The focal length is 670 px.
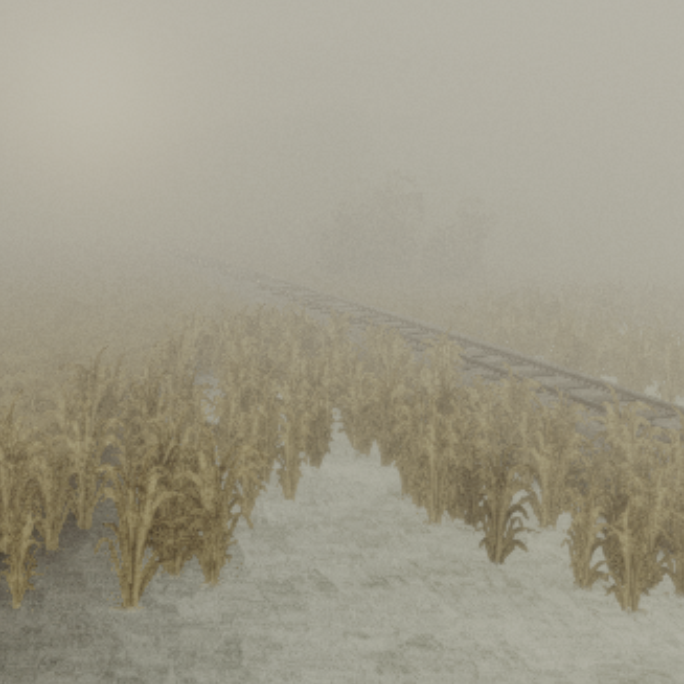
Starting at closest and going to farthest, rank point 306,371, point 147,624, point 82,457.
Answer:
point 147,624 → point 82,457 → point 306,371

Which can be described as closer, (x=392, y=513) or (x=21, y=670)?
(x=21, y=670)

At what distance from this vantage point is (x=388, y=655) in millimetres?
8470

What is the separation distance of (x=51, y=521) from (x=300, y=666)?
13.2 ft

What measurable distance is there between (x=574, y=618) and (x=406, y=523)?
2.93m

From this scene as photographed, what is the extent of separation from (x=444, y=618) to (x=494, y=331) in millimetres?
15836

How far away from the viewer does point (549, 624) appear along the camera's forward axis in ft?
30.6

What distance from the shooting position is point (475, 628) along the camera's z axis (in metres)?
9.10

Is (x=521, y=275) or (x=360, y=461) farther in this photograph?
(x=521, y=275)

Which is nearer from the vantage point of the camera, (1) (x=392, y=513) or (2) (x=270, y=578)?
(2) (x=270, y=578)

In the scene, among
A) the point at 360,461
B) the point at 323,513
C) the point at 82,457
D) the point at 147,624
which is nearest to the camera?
the point at 147,624

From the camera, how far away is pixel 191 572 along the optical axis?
978 cm

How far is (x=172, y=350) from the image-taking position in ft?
54.5

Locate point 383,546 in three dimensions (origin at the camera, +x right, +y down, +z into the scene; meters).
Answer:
(0.60, 2.94, 10.86)

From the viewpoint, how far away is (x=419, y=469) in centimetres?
1157

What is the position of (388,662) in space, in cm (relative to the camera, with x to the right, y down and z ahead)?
(49, 345, 837)

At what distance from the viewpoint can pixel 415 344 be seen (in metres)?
21.9

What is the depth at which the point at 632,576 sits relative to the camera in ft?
30.5

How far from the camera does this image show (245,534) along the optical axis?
429 inches
